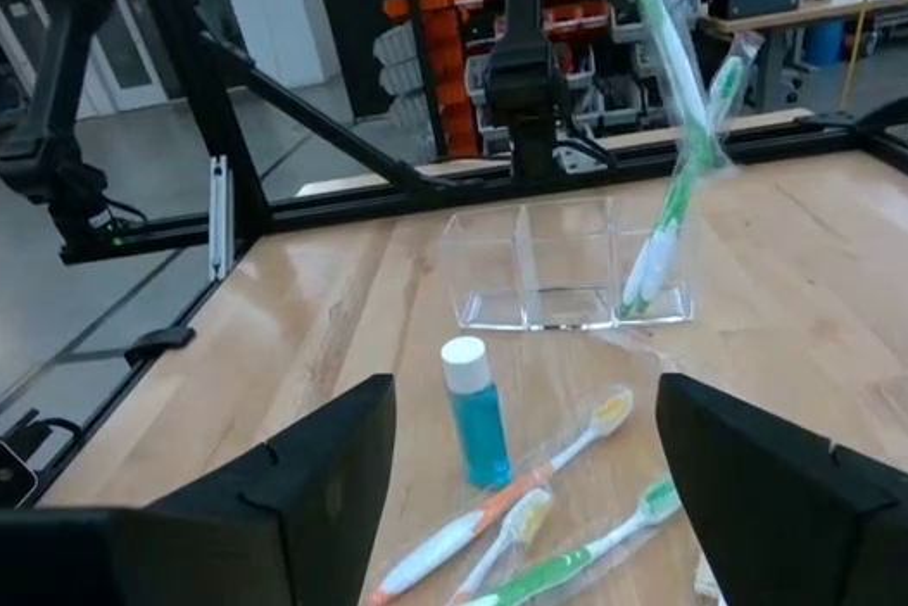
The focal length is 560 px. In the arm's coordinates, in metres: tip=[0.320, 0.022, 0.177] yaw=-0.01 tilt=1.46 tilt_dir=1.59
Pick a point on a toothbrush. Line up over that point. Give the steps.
Toothbrush: at (472, 523)
Going straight down, the gripper lands: below the image
Error right in the image ≈ -0.040 m
Error up in the image ≈ 0.113 m
Image right, in the arm's axes = (cos(yaw), sin(yaw)) = (cos(-0.01), sin(-0.01)) = (1.000, -0.010)
Image up, in the arm's axes = (-sin(yaw), cos(yaw)) = (0.010, 1.000)
Move = error right · image right + error up · image up = -0.040 · (1.000, -0.010) + 0.113 · (0.010, 1.000) = (-0.039, 0.113) m
Target = tip + move = (0.320, 0.022) + (-0.039, 0.113) = (0.281, 0.135) m
Distance to move = √((-0.039)² + 0.113²) = 0.120 m
Lined up before the move (within 0.02 m)? 0.120 ≥ 0.02, so no
